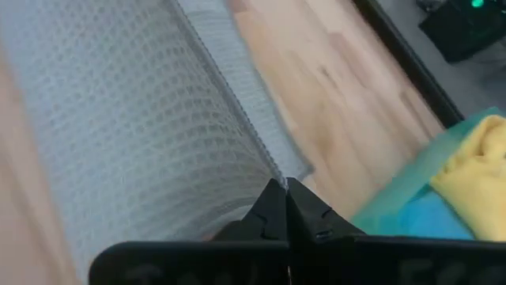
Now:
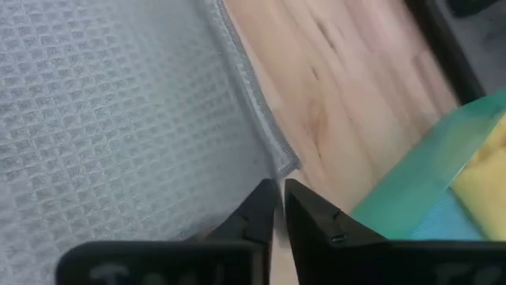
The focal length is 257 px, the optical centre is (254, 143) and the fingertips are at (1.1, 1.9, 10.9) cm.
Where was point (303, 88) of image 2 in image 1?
[312, 114]
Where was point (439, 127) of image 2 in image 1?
[427, 146]
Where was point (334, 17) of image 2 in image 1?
[335, 65]
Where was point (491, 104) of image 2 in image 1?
[468, 124]
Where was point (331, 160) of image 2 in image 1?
[337, 169]
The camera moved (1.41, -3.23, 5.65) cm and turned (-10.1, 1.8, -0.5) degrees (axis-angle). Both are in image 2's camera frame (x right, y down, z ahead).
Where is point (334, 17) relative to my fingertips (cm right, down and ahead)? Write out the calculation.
In image 1: (335, 65)
Lens distortion: small
Corrected for the turn = (335, 65) rotated by (10.1, -1.8, 0.5) degrees = (333, 14)
Disparity in y = 14 - 17 = -3 px, too small to triangulate
Depth ≈ 24.8 cm
Right of the camera ≈ 7.8 cm
Down from the camera ≈ -12.3 cm
From the fingertips = (right, down, depth) - fingertips = (7.8, -12.3, 24.8) - (1.1, 1.9, 10.9) = (6.7, -14.2, 13.9) cm
Is that point where the fingertips would close? no
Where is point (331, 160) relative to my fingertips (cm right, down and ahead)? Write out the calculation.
In image 1: (337, 169)
Lens distortion: small
Corrected for the turn = (337, 169) rotated by (10.1, -1.8, 0.5) degrees = (328, 124)
Disparity in y = 124 - 160 = -36 px
Pixels from centre = 124 - 143 = -19 px
Depth = (focal length · move down - pixels from centre · move ahead) / disparity = (257 · (-3.23) - (-19) · 5.65) / (-36) = (-830.11 - (-107.35)) / (-36) = -722.76 / (-36) = 20.1 cm
Right of the camera = (x - centre x) · depth / focal length = (331 - 254) · 20.1 / 257 = 6.0 cm
Down from the camera = (y - centre y) · depth / focal length = (160 - 143) · 20.1 / 257 = 1.3 cm
From the fingertips = (right, down, depth) - fingertips = (6.0, 1.3, 20.1) - (1.1, 1.9, 10.9) = (4.9, -0.6, 9.2) cm
Is that point where the fingertips would close? no
